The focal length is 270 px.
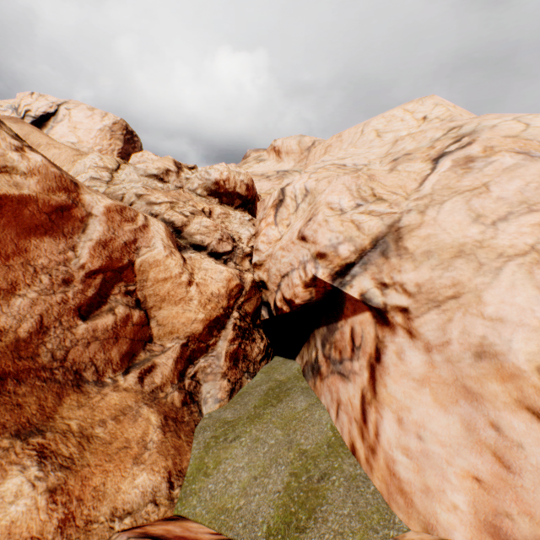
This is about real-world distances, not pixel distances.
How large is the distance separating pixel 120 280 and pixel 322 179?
820 centimetres

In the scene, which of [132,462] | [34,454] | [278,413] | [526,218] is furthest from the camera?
[278,413]

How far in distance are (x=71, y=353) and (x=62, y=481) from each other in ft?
9.03

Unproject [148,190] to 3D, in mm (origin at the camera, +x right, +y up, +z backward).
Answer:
(-5165, 3378, -11438)

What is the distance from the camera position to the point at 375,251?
7559mm

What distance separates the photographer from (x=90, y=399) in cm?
699

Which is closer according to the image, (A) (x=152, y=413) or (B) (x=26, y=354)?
(B) (x=26, y=354)

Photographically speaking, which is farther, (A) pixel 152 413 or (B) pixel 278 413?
(B) pixel 278 413

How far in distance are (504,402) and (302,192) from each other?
9037mm

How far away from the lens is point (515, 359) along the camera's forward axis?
14.4 feet

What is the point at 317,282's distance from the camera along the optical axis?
30.5 ft

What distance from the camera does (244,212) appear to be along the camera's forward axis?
15.2 metres

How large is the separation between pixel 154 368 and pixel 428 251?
29.0 feet

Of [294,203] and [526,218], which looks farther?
[294,203]

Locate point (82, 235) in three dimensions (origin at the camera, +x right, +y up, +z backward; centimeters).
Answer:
(-508, 92, -731)

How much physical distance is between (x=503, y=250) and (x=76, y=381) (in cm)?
1026

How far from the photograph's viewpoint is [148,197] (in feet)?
35.8

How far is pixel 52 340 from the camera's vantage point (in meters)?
6.53

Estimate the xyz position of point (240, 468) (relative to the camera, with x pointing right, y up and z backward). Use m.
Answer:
(-0.84, -5.72, -7.77)

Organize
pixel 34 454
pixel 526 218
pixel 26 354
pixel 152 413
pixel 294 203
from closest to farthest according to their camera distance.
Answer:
pixel 34 454
pixel 526 218
pixel 26 354
pixel 152 413
pixel 294 203

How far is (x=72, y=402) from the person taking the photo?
21.7 ft

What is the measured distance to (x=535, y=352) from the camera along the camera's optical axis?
13.9ft

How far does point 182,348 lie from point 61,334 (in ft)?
13.1
